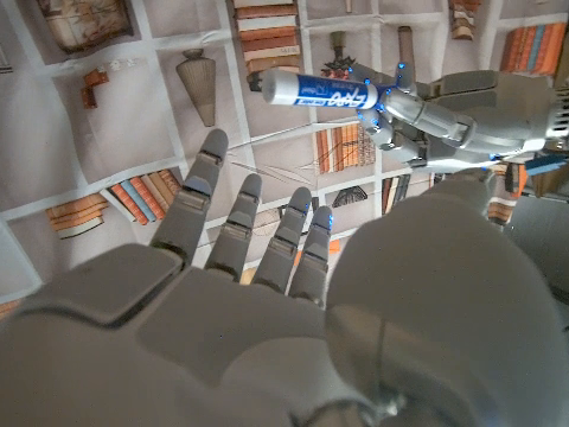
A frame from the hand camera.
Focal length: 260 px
<question>camera to the spot at pixel (x=181, y=42) longer than camera to the pen at (x=314, y=91)?
[1] Yes [2] No</question>
<answer>1</answer>
<question>How far from the pen at (x=314, y=91) is the spot at pixel (x=396, y=165)?
[1] 0.67 m [2] 0.36 m</question>
<answer>1</answer>
<question>Which is nearest the camera out of the spot at pixel (x=12, y=123) and the spot at pixel (x=36, y=275)?
[1] the spot at pixel (x=36, y=275) [2] the spot at pixel (x=12, y=123)</question>
<answer>2</answer>
